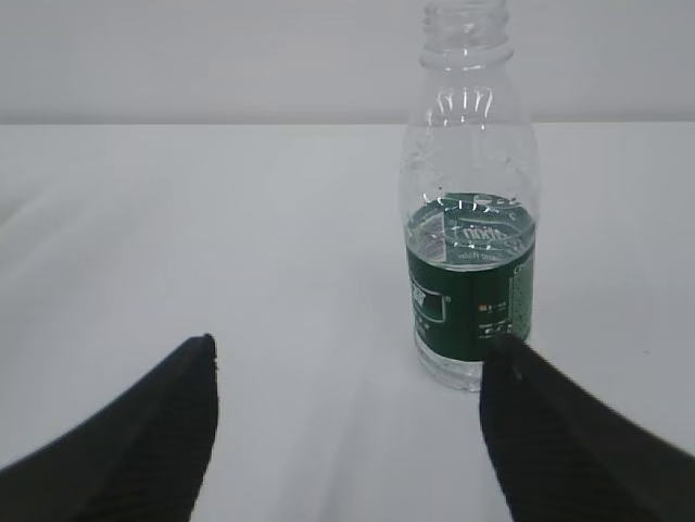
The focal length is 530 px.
sideways move to the bottle seen at column 469, row 251:
right 2.1 inches
gripper approach offset of the bottle seen at column 469, row 251:
3.7 inches
